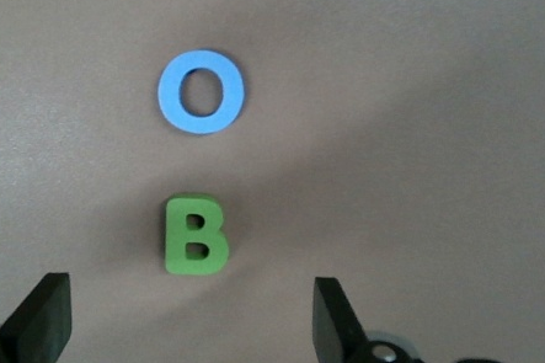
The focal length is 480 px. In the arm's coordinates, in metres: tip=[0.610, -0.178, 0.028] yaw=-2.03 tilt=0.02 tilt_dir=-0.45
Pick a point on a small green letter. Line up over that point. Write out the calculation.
Small green letter: pixel (197, 245)
Where the gripper would land: (196, 274)
Offset right in the image ~ 0.000 m
Offset up in the image ~ 0.010 m
Image right, in the arm's axes = (cos(yaw), sin(yaw)) = (cos(-2.03), sin(-2.03)) = (-0.443, -0.896)
Image up, in the arm's axes = (-sin(yaw), cos(yaw)) = (0.896, -0.443)
Move = offset right * image right + offset up * image up = 0.000 * (-0.443, -0.896) + 0.010 * (0.896, -0.443) = (0.009, -0.004) m
New position = tip + move = (0.610, -0.178) + (0.009, -0.004) = (0.619, -0.182) m
Distance to move = sqrt(0.009**2 + (-0.004)**2) = 0.010 m
Lined up to begin with (within 0.02 m)? 0.010 < 0.02, so yes
